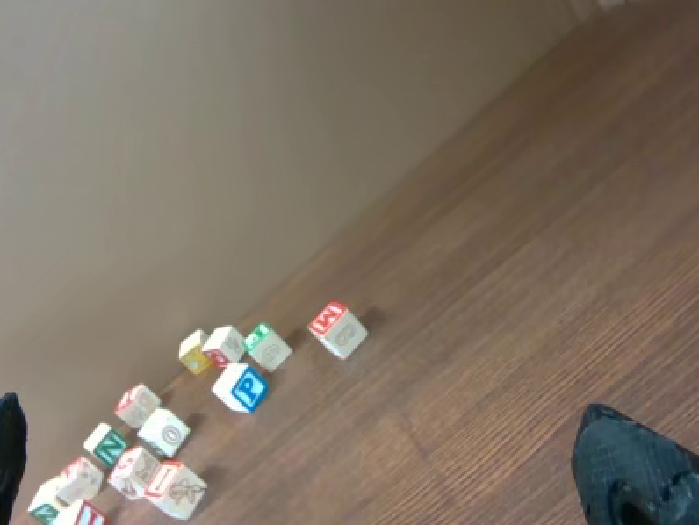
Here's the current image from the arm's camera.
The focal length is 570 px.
Q1. find the forward offset of the blue-lettered cube at 241,387 from the fingertips along the gripper's axis
Measure in mm. Leave out the unit.
A1. 314

Q2. gripper to the blue-lettered cube at 241,387: go left or go right?
A2. left

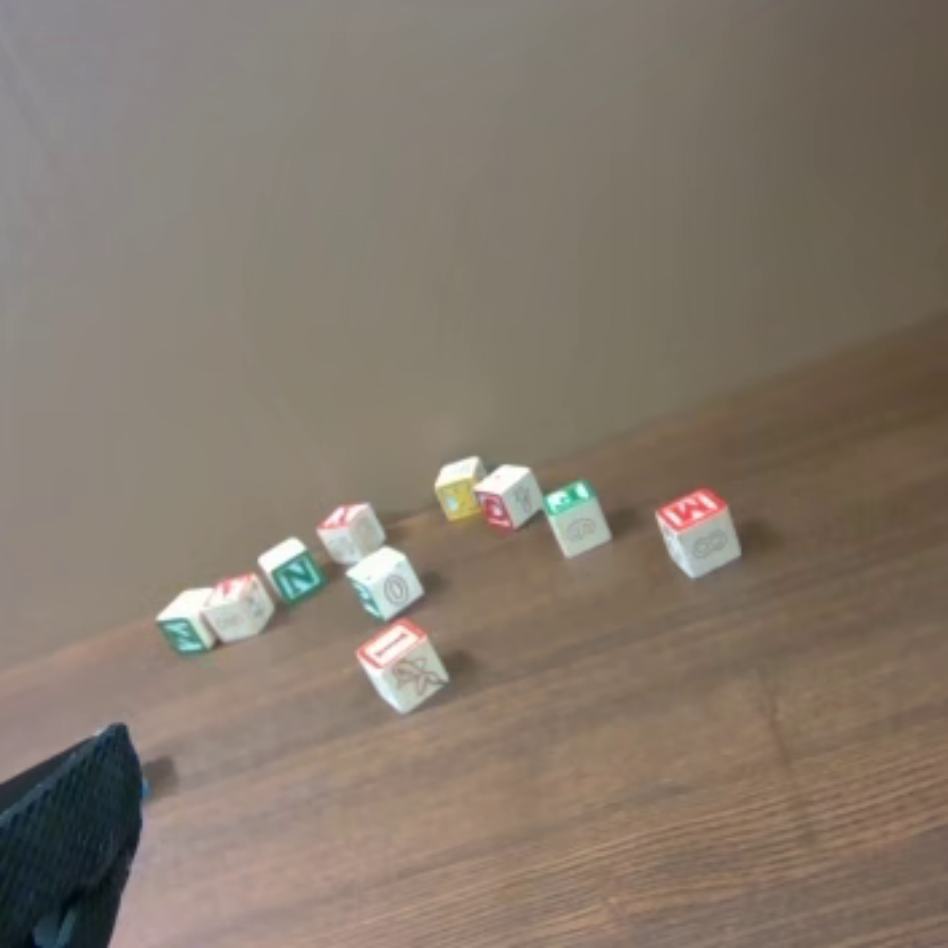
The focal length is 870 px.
Q3. find the forward offset of the blue-lettered cube at 573,503 from the fingertips along the gripper's axis
Measure in mm. Leave out the unit.
A3. 382

